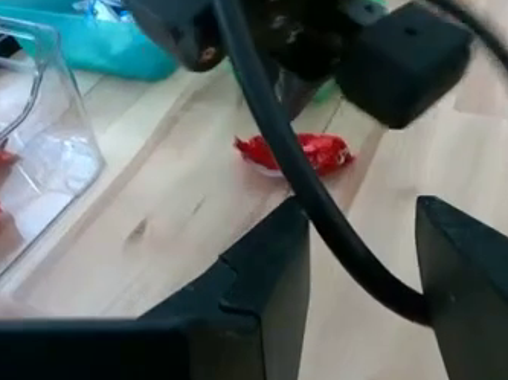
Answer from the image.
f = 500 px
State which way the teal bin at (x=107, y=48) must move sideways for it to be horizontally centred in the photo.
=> Right.
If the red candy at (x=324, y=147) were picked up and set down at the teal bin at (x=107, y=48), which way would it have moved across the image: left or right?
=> Left.
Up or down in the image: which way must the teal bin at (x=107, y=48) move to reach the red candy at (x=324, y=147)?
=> Down.
